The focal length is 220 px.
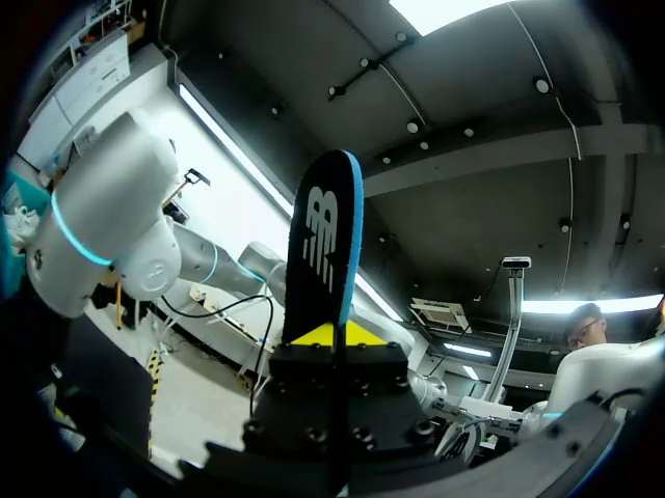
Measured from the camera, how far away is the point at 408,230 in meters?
3.476

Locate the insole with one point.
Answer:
(323, 244)

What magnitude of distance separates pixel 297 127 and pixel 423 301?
11.877ft

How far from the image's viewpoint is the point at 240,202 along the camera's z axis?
295.0 centimetres

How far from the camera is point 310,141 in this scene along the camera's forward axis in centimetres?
304.6

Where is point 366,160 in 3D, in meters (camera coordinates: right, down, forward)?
(0.392, -1.137, 2.787)

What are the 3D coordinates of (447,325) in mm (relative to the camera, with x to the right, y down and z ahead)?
(2296, 1688, 3938)

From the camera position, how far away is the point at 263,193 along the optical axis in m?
3.183

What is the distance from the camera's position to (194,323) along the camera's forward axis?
2.468 metres

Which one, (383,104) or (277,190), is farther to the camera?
(277,190)

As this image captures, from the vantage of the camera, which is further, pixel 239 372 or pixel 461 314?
pixel 461 314

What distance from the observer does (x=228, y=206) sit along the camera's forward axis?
2831 millimetres

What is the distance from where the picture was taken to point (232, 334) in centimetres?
276.2

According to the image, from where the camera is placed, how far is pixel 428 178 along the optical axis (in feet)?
6.815

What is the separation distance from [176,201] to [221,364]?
94.51 inches

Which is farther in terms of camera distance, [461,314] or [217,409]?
[461,314]

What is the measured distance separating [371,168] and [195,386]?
127.60 inches

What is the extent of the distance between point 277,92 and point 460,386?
8146 mm
